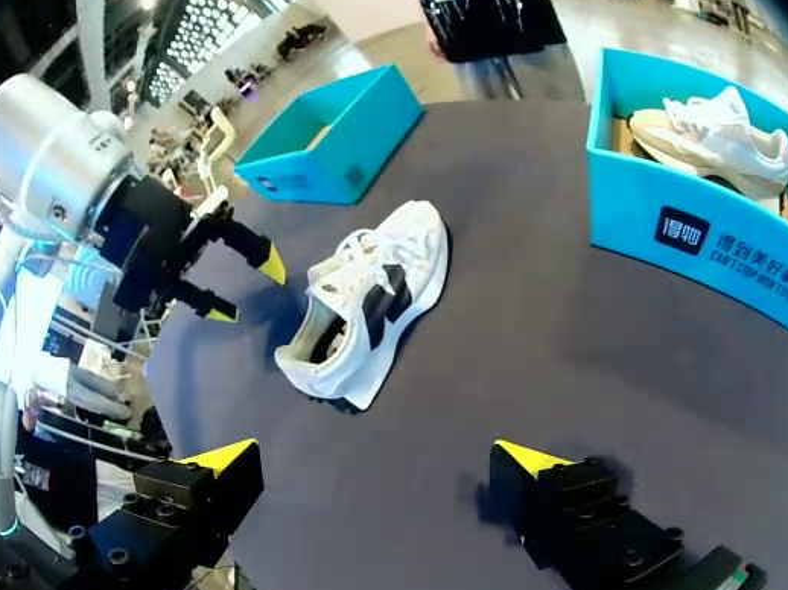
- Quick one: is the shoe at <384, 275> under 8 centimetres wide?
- no
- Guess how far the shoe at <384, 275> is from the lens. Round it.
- 35 centimetres.
